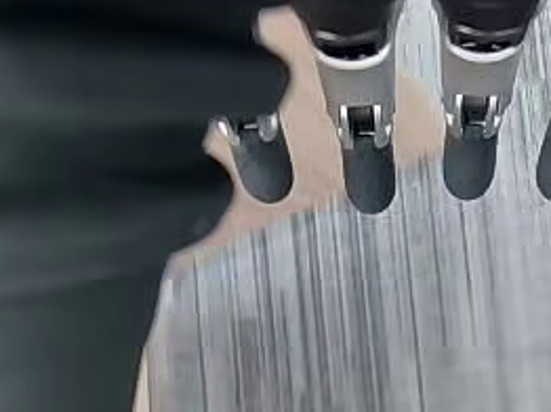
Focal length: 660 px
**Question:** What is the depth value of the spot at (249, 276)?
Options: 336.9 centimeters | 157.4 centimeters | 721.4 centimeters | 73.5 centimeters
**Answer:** 73.5 centimeters

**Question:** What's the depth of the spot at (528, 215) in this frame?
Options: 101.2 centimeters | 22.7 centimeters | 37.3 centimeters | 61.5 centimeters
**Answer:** 61.5 centimeters

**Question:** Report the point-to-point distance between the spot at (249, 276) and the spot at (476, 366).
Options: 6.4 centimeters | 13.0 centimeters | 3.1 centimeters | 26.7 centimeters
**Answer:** 26.7 centimeters

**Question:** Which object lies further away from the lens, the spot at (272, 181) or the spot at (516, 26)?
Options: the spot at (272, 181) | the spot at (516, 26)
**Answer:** the spot at (272, 181)

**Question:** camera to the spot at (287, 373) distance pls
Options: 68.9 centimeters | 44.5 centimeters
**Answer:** 68.9 centimeters

